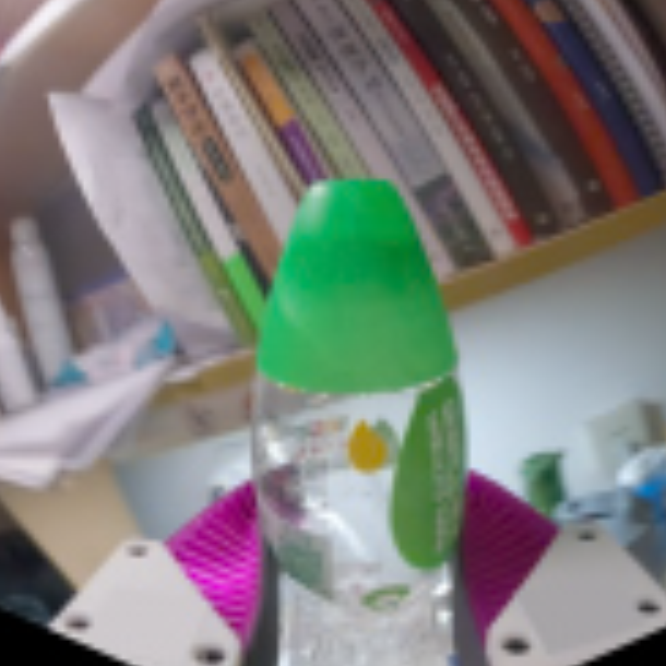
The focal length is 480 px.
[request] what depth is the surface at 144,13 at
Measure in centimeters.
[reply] Roughly 35.9 cm
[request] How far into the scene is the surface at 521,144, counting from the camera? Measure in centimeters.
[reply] Roughly 28.9 cm
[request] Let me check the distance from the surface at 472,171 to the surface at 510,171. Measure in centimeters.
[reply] Roughly 2.6 cm
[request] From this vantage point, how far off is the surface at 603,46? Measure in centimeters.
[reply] Roughly 23.1 cm
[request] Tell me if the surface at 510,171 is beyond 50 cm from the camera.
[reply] Nope
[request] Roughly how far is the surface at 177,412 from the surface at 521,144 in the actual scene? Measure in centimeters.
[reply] Roughly 33.9 cm
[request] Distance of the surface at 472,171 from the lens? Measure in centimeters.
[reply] Roughly 30.0 cm
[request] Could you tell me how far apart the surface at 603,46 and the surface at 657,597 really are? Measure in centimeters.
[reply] Roughly 31.1 cm
